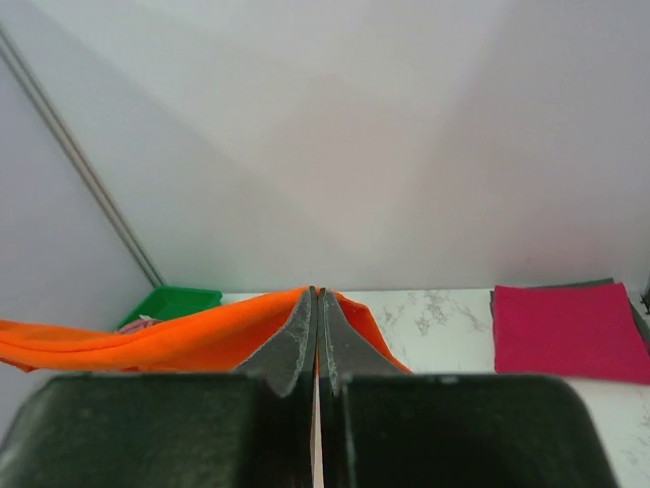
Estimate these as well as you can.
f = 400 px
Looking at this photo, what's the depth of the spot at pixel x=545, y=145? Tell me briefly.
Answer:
Approximately 654 millimeters.
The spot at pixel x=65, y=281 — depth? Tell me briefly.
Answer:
About 929 millimeters.
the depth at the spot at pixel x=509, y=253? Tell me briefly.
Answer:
About 796 millimeters from the camera.
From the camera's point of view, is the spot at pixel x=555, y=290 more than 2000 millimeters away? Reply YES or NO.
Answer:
NO.
